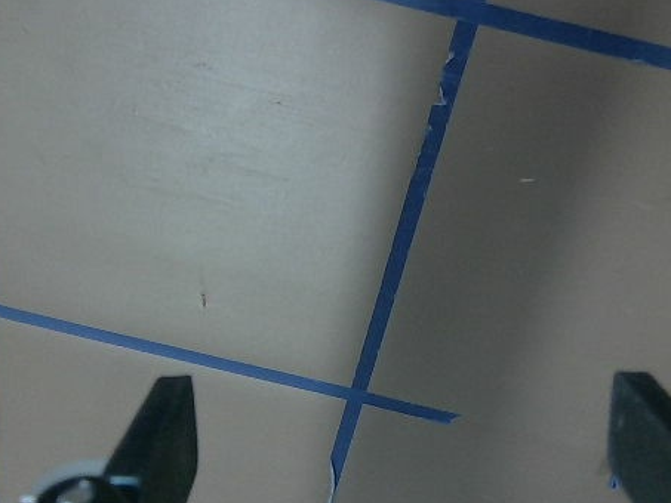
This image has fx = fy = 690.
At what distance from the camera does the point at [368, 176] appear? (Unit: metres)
Somewhere near 0.351 metres.
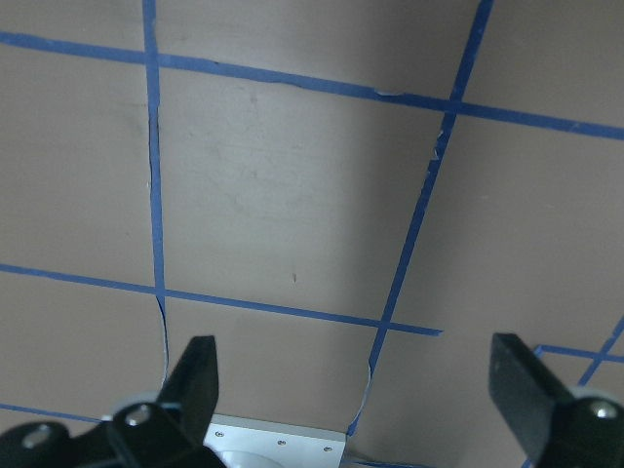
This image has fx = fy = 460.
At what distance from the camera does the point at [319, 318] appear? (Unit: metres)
Somewhere near 0.479 metres.
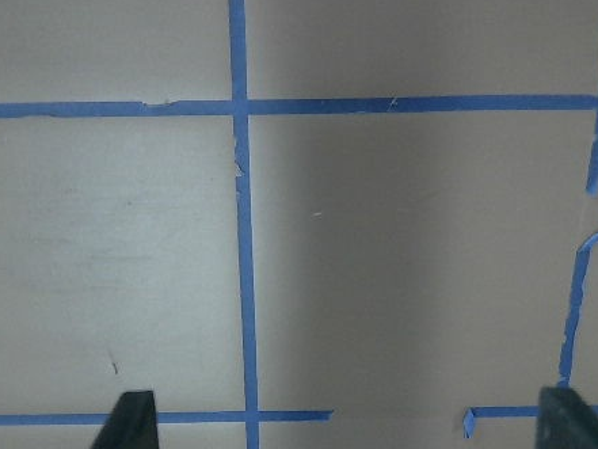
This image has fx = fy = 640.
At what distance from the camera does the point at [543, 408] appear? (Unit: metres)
Somewhere near 0.139 metres.
